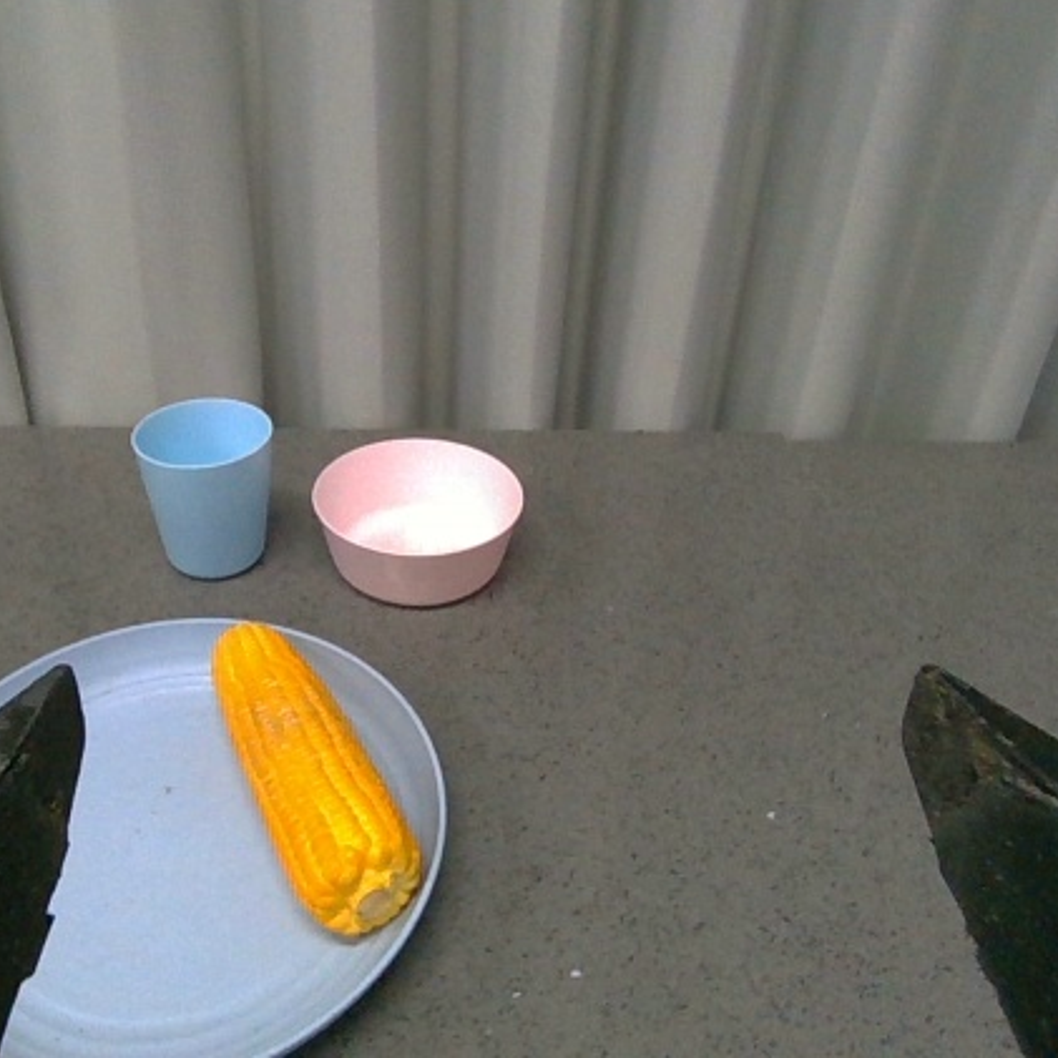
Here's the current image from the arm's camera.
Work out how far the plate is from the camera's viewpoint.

15.6 inches

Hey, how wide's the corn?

1.8 inches

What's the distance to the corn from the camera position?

15.2 inches

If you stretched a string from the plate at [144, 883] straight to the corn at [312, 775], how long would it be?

3.3 inches

